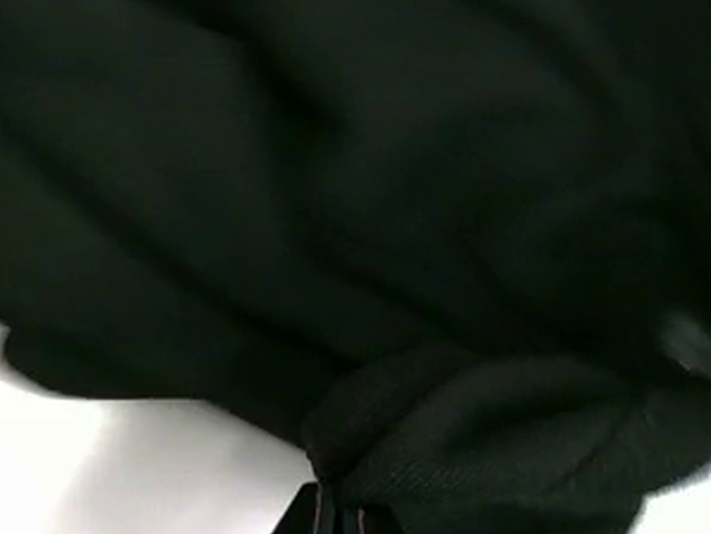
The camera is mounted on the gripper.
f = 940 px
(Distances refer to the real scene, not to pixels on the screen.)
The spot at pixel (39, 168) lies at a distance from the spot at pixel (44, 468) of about 3 inches.
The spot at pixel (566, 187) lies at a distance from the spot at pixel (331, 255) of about 2 inches.
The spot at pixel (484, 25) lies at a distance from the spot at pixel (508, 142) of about 1 inch.
